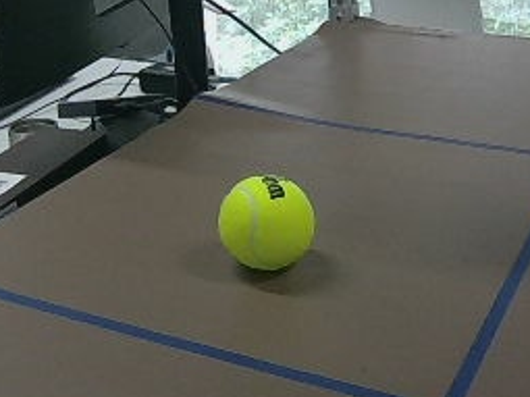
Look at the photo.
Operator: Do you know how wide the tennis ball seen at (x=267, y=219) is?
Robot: 6.6 cm.
